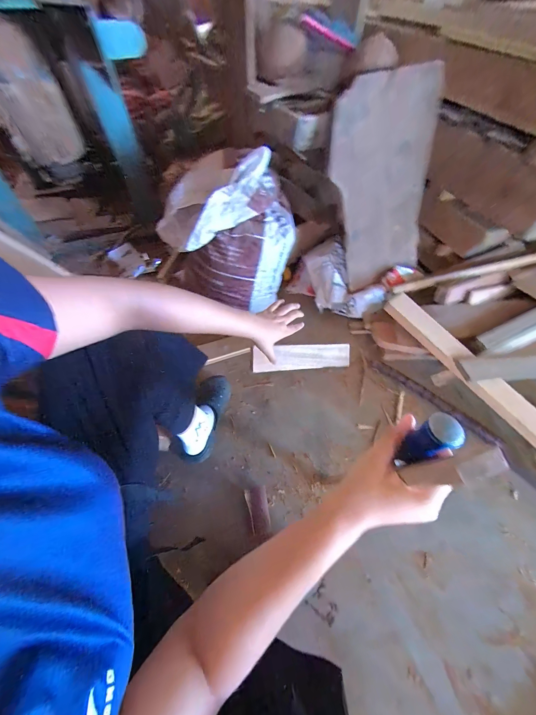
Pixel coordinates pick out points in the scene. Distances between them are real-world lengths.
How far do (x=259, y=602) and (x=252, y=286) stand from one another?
0.75 meters

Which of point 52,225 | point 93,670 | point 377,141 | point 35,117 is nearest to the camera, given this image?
point 93,670

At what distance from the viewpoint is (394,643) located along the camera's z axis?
0.53 metres

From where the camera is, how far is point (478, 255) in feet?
2.92

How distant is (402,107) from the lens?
0.63 m

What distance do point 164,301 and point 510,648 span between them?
0.92 metres

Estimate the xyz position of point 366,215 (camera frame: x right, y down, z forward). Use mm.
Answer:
(305, -439, 802)

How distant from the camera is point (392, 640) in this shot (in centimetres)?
52.7

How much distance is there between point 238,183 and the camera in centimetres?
70.3

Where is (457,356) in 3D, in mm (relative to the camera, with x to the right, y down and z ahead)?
(546, -1, 746)

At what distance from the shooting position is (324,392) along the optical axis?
32.58 inches

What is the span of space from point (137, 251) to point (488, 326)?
1.32 m

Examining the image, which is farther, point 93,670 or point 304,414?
point 304,414

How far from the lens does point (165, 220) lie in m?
0.78

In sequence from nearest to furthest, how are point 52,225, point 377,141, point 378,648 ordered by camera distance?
point 378,648 → point 377,141 → point 52,225

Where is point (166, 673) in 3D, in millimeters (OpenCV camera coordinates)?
(-96, 299, 246)

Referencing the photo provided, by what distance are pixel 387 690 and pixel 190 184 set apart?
4.053 ft

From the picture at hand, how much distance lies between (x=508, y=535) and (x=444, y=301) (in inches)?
25.07

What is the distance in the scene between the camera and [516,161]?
696 millimetres

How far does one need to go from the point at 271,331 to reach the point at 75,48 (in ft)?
3.08

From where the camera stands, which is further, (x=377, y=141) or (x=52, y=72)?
(x=52, y=72)

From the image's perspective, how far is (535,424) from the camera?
0.70 meters

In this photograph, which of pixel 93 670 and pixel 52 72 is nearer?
pixel 93 670
